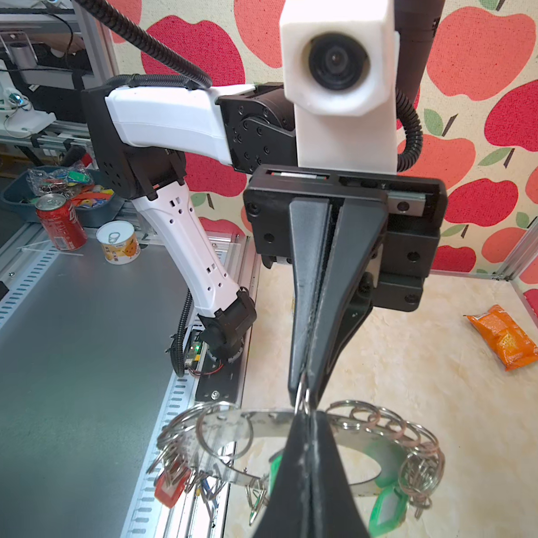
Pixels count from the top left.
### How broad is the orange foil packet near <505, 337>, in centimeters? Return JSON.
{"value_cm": 8.4}

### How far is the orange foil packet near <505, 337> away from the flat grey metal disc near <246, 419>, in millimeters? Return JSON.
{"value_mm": 718}

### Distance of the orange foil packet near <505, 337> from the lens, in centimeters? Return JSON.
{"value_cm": 65.9}

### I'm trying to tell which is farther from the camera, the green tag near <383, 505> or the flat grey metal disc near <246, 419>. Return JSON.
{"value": "green tag"}

